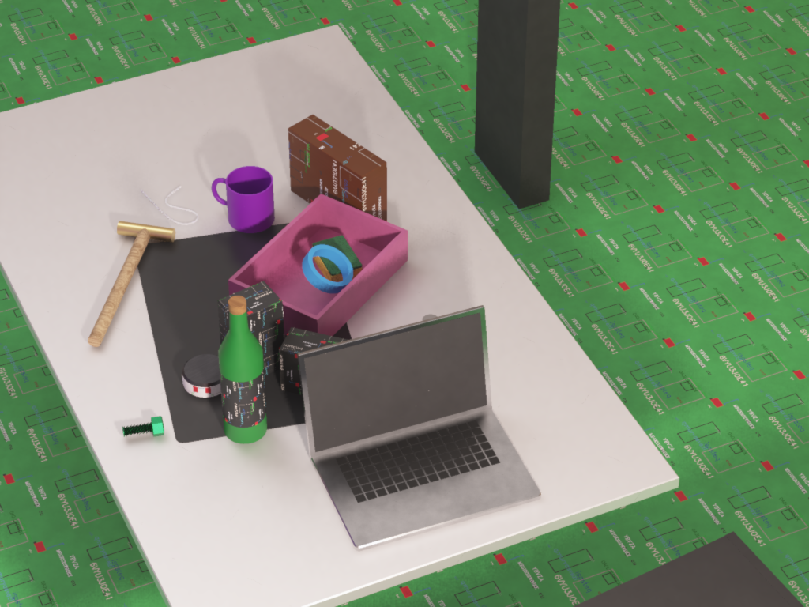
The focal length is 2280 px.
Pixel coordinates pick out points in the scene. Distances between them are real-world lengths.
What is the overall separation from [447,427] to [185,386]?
47.9 cm

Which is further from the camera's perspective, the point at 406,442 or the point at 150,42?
the point at 150,42

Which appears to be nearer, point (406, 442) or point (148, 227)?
point (406, 442)

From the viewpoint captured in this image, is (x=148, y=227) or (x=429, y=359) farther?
(x=148, y=227)

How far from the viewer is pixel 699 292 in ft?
17.114

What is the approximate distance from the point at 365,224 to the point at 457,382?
492mm

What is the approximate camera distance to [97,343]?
13.681ft

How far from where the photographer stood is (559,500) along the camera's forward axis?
389.6 cm

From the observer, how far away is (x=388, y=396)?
395.5cm

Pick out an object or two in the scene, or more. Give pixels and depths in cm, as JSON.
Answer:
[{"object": "can", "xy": [202, 376], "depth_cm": 407.0}, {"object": "hammer", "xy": [127, 271], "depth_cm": 429.8}]

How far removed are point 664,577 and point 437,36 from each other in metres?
2.746

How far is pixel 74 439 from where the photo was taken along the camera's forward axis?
4865 mm

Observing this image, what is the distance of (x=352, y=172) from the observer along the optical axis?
4318mm

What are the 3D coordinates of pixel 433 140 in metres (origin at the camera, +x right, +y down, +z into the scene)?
(0.071, -0.403, 5.638)

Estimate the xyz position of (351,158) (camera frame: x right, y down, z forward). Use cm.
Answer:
(-10.0, -27.6, 434.2)

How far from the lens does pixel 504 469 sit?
12.909ft

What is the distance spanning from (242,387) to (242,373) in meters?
0.033

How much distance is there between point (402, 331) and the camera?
3905 mm
